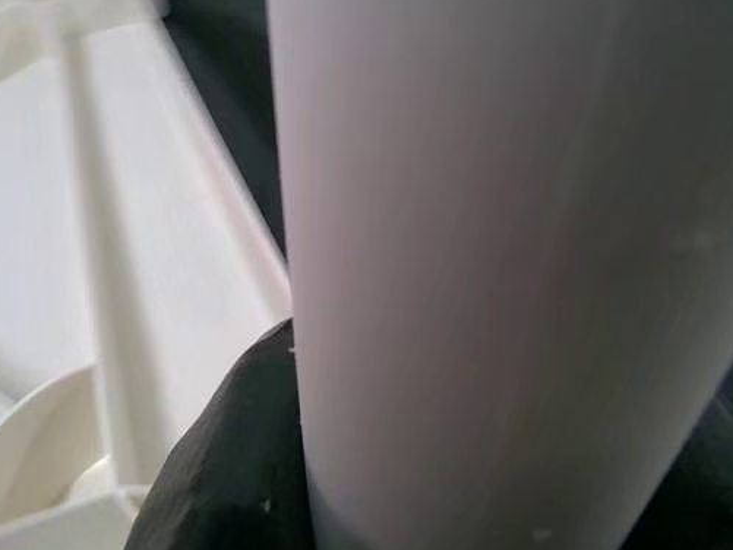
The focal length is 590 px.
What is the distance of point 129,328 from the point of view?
163 millimetres

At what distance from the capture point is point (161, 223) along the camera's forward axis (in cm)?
20.0

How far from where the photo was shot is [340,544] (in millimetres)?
62

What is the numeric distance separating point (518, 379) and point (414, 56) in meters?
0.030

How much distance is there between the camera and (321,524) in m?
0.063

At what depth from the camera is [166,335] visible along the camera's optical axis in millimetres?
160

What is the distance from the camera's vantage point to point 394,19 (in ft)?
0.140

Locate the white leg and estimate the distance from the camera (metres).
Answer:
(549, 259), 0.048 metres

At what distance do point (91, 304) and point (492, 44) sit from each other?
6.21 inches

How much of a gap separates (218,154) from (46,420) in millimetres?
129

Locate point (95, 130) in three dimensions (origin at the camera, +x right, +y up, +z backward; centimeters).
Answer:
(-11.3, 6.0, -25.0)

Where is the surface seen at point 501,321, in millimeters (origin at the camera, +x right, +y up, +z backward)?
(12, -4, -51)

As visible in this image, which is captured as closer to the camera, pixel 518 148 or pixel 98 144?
pixel 518 148

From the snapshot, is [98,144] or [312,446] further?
[98,144]

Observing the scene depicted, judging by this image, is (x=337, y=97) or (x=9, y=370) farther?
(x=9, y=370)

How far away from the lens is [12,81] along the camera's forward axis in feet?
0.974

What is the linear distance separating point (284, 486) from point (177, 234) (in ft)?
0.492

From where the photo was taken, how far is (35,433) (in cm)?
13.1
